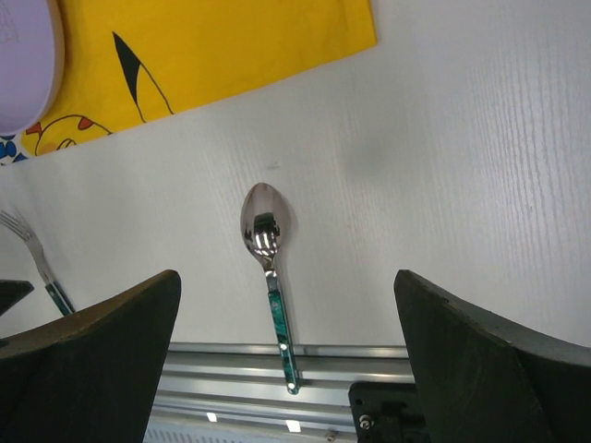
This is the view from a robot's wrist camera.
[request] Which half, bottom or top, does the fork seen at column 17, row 225 occupy after the frame is given a three-quarter turn clockwise?
[reply] bottom
[request] With only rightward moves allowed in the camera's view, which of the fork seen at column 17, row 225 or the spoon seen at column 265, row 216 should be moved to close the gap between them?
[reply] the fork
[request] Tapping the purple plate seen at column 31, row 34 on its left edge sends it which way, away from the centre or toward the centre of the image?
[reply] toward the centre
